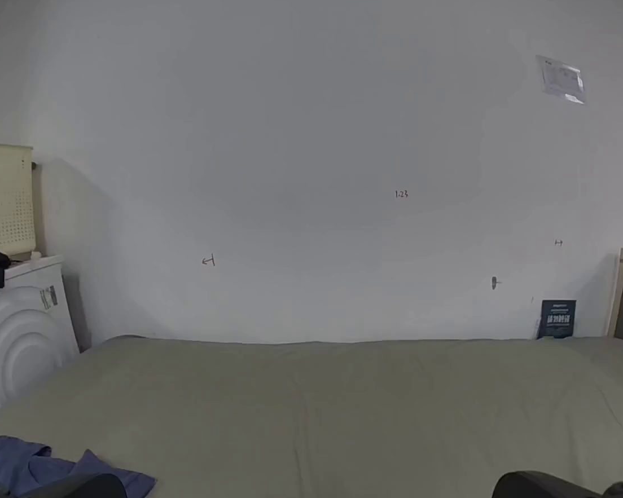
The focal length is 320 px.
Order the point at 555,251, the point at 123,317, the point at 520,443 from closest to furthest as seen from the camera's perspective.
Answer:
the point at 520,443, the point at 555,251, the point at 123,317

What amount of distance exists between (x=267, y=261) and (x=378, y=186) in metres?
0.42

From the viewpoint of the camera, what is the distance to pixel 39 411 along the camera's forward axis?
1.695ft

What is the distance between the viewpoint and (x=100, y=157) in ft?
3.49

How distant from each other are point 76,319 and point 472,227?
5.265 ft

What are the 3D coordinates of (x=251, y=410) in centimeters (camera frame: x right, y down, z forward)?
(-12.5, 32.7, 59.1)

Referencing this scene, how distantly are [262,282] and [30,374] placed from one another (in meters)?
0.88

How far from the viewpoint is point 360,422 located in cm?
53.9

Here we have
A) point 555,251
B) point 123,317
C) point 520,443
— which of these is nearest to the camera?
point 520,443

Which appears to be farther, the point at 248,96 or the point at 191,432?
the point at 248,96

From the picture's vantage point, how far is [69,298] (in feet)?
3.73

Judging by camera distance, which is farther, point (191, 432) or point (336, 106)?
point (336, 106)

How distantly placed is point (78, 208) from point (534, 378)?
1.66 metres

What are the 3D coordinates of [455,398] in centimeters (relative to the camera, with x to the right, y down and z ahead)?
(31.9, 31.3, 60.0)

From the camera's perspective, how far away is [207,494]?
355 millimetres

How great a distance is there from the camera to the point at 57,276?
95.5cm

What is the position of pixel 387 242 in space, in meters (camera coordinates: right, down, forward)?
(0.238, -0.026, 1.001)

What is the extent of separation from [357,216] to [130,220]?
807 mm

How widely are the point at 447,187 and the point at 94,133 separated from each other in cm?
130.5

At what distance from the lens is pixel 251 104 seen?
1.00 metres

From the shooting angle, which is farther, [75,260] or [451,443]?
[75,260]

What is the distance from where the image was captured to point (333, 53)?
0.96 m

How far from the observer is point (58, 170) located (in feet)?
3.57
